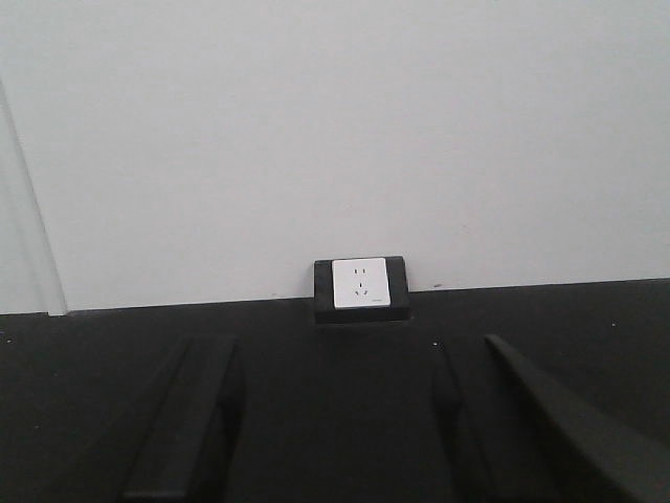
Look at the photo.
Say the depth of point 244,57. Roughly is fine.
73 centimetres

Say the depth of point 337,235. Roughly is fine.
83 centimetres

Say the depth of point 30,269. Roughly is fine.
85 centimetres

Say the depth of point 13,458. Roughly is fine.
57 centimetres

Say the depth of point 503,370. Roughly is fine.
10 centimetres

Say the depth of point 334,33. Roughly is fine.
72 centimetres

